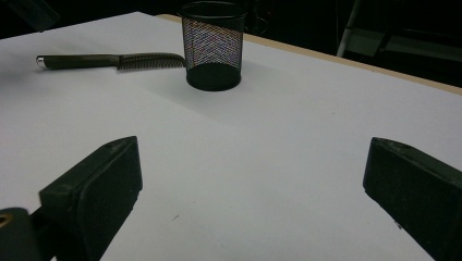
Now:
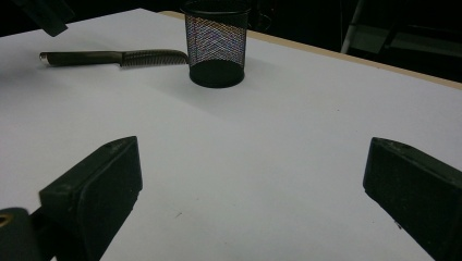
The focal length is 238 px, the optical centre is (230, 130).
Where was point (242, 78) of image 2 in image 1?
[239, 81]
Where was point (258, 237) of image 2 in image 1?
[255, 239]
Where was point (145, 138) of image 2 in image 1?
[142, 141]
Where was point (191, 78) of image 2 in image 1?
[188, 81]
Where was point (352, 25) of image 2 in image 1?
[348, 28]
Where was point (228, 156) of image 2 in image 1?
[225, 158]
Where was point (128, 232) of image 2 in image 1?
[124, 235]
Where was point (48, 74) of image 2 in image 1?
[44, 77]
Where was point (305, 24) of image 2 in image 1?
[302, 27]
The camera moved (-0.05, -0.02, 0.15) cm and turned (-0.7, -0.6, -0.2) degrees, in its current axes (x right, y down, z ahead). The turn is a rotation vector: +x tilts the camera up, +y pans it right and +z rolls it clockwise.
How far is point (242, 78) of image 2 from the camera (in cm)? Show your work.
Match in image 1: (239, 81)
Lens distortion: small
With the camera's turn undone = (239, 81) rotated by (0.7, 0.6, 0.2) degrees = (242, 78)
Disparity in x = 242 - 242 = 0 px, too small to triangulate
Depth: about 35.0 cm
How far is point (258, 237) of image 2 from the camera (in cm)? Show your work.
Match in image 1: (255, 239)
Lens distortion: small
With the camera's turn undone = (255, 239) rotated by (0.7, 0.6, 0.2) degrees = (257, 236)
Disparity in x = 257 - 258 = -1 px, too small to triangulate
Depth: about 17.2 cm
